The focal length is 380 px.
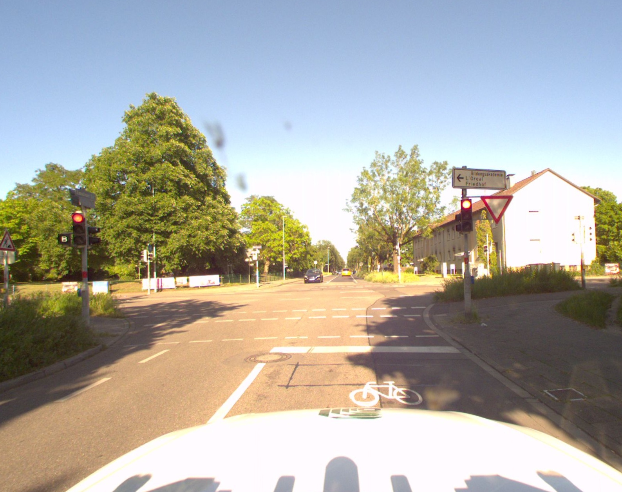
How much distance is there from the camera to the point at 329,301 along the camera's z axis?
53.5 ft

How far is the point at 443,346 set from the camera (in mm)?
6900

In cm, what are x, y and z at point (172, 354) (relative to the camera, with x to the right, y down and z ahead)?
(-254, 200, 725)

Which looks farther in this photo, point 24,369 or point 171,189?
point 171,189

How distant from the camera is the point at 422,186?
33.5m

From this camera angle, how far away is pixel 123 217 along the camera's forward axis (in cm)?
3048

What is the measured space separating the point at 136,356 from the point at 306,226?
46.4 metres

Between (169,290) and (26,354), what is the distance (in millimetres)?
26380

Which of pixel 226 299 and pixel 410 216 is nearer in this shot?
pixel 226 299

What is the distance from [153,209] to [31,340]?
2617cm

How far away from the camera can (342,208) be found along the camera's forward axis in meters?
39.1

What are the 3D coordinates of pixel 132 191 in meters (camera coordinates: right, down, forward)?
(-13.54, -4.10, 30.85)

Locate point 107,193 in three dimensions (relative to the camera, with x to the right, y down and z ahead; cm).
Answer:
(-1528, -390, 3062)

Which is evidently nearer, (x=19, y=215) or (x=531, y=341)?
(x=531, y=341)

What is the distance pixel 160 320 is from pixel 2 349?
6557 millimetres

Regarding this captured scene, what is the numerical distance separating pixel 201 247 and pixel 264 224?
22896 mm

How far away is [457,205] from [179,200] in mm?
25037

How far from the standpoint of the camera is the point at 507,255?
115 ft

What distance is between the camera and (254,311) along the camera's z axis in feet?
44.9

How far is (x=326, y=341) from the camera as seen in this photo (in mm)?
7637

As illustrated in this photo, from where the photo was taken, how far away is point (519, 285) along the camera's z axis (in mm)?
13478

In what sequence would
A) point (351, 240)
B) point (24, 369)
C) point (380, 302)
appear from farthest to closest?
1. point (351, 240)
2. point (380, 302)
3. point (24, 369)

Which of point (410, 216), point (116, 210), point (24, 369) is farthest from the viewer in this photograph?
point (410, 216)
